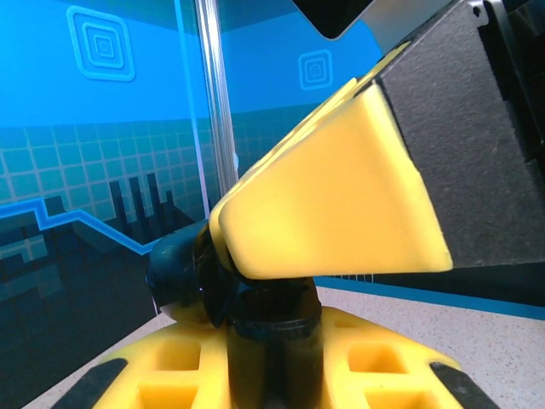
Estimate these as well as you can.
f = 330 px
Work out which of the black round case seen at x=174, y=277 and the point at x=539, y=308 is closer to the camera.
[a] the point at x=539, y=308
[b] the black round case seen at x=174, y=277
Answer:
b
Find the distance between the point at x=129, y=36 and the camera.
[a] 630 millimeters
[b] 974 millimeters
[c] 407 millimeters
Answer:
a
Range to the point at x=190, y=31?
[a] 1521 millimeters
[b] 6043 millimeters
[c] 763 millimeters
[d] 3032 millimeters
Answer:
c
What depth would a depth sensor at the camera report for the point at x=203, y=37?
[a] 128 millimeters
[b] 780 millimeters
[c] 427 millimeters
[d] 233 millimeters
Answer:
b
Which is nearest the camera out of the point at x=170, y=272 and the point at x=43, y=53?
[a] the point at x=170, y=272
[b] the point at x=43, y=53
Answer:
a
